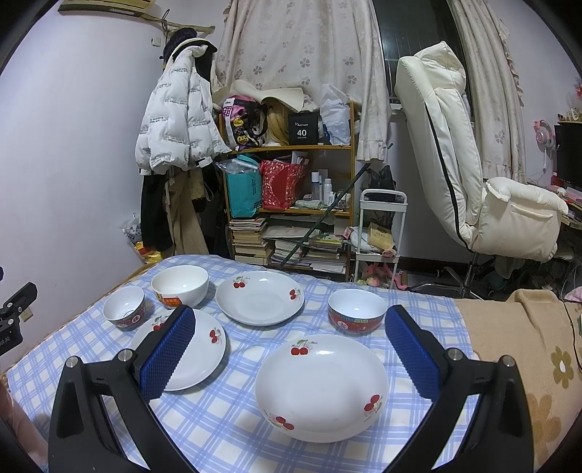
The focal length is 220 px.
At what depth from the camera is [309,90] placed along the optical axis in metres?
1.065

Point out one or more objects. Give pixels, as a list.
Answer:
- checked tabletop (217, 429)

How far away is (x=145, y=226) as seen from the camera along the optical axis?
1.066m

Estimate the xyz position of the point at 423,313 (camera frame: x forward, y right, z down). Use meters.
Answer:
(0.395, 0.279, 0.152)

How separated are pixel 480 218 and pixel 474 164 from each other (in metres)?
0.176

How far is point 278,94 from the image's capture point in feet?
3.475

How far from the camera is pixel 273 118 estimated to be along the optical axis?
99.9cm

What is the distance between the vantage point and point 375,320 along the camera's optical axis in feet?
1.112

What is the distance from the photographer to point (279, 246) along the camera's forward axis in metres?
1.227

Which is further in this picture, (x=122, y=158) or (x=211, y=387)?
(x=122, y=158)

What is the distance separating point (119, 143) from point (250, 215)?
3.148 ft

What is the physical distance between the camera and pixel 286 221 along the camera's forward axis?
1.234 m

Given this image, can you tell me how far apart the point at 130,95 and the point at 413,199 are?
190.2 centimetres

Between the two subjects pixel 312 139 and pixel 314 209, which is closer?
pixel 312 139

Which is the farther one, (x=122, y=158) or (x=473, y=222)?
(x=122, y=158)

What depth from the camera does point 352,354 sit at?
1.038 feet

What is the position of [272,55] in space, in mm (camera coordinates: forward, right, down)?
(1013, -111, -1127)

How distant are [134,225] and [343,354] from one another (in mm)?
1297
